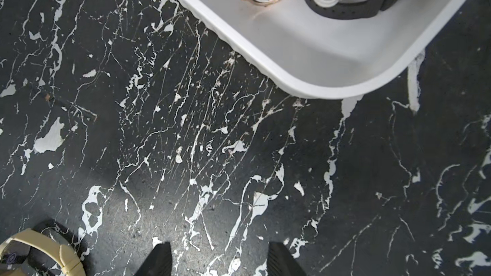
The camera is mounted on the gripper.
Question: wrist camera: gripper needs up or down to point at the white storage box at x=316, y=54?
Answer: Up.

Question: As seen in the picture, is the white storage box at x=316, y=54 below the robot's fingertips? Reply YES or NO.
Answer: NO.

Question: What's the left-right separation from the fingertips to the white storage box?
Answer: 7.9 cm to the right.

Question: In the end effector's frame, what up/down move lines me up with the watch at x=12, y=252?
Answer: 11.7 cm down.

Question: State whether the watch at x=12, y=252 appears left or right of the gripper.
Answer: Left.

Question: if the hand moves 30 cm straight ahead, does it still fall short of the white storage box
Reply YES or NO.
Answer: NO.

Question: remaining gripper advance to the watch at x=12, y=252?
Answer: About 8.3 cm.

